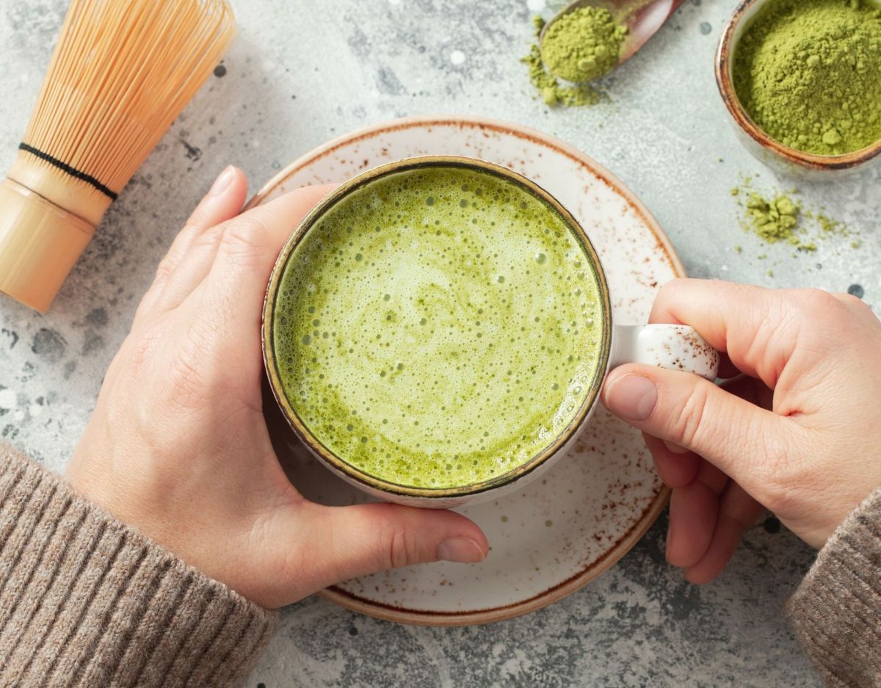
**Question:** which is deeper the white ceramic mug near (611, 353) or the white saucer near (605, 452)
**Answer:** the white saucer

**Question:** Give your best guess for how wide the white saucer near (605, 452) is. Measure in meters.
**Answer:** about 0.151m

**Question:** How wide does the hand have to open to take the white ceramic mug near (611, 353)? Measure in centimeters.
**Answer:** about 9.0cm

